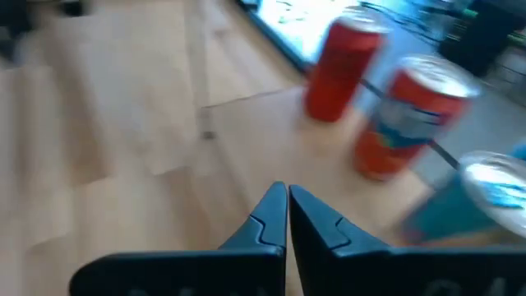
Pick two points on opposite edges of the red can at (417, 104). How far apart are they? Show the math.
Physical span ≈ 12.9 cm
Opposite edges: (362, 174), (451, 63)
Span in the image = √((451 − 362)² + (174 − 63)²) = 142 px
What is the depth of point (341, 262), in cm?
5.2
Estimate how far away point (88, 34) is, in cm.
45.6
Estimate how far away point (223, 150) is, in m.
0.292
